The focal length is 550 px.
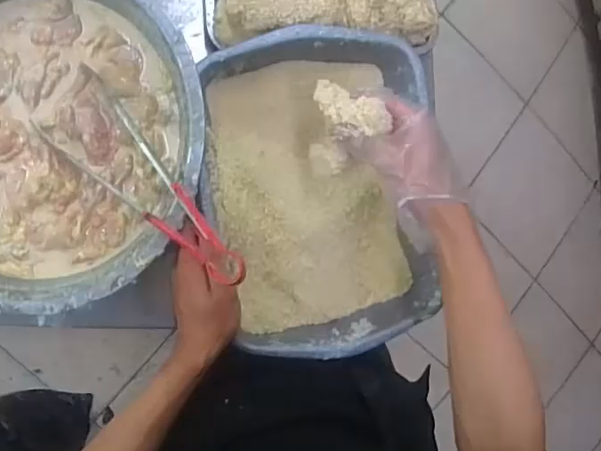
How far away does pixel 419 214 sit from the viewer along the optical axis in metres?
0.49

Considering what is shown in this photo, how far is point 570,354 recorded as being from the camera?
1.68 metres

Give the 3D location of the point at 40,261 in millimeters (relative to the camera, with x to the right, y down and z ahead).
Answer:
(-287, 43, 558)

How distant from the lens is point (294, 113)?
0.63 metres

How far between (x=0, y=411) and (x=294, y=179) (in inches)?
46.65

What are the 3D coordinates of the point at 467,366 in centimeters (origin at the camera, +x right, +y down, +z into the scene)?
(14.8, 12.5, 45.7)

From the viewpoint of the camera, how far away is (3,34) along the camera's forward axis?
1.716ft

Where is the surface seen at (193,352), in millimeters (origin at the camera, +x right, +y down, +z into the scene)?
(-102, 124, 515)

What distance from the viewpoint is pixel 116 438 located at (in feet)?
1.44

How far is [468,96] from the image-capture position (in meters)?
1.54

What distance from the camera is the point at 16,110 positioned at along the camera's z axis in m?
0.54

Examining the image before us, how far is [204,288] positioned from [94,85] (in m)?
0.25

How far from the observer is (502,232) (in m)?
1.55

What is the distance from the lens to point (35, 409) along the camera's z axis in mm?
1303
